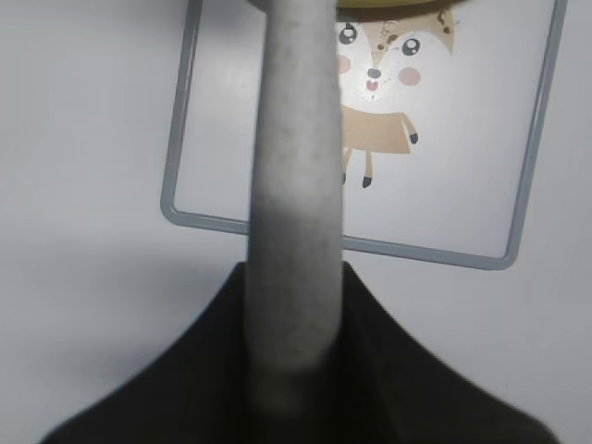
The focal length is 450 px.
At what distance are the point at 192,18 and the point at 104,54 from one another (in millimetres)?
56

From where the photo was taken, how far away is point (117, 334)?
0.281 meters

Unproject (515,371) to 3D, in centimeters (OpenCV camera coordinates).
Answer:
(14.3, 10.9, 30.0)

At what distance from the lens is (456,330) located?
29.5 cm

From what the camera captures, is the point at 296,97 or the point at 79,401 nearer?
the point at 296,97

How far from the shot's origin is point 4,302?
0.903ft

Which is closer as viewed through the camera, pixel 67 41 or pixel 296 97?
pixel 296 97

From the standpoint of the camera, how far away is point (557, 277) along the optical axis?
296 millimetres

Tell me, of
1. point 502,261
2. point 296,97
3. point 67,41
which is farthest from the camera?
point 502,261

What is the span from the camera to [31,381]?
0.280 m

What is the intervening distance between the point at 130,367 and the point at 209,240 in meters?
0.093

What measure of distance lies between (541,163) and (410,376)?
26.3cm

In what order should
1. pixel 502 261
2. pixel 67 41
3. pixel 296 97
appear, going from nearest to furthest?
pixel 296 97 → pixel 67 41 → pixel 502 261

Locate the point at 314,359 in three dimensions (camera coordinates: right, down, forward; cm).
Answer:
(0.3, 3.0, 8.8)

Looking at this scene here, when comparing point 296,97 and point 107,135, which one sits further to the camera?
point 107,135

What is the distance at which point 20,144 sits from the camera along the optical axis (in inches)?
10.55

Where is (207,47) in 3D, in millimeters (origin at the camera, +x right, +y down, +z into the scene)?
(-52, -92, 266)

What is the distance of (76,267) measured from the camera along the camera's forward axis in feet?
0.906

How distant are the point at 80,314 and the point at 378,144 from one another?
0.686 feet

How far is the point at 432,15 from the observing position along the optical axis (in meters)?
0.271

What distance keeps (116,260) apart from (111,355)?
6.0 centimetres

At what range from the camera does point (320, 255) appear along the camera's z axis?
3.47 inches

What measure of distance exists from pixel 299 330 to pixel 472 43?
0.246 meters
